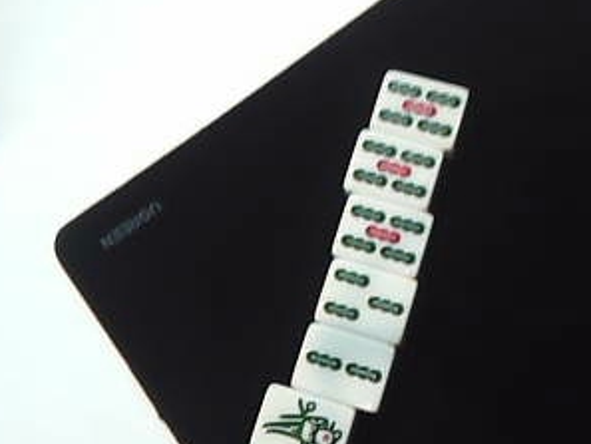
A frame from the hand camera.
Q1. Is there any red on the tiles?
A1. Yes, on some of them.

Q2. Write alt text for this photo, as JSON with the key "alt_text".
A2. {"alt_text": "A slanted row of six mahjong tiles with green and red markings on a black mat over a white surface"}

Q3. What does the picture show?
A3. A row of mahjong tiles with green and red markings lies on a black mat, with a bright white surface around its corner.

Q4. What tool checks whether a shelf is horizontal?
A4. A spirit level

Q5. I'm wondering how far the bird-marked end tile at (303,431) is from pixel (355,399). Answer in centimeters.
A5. About 2.9cm

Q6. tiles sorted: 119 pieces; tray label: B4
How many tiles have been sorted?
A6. 119 pieces

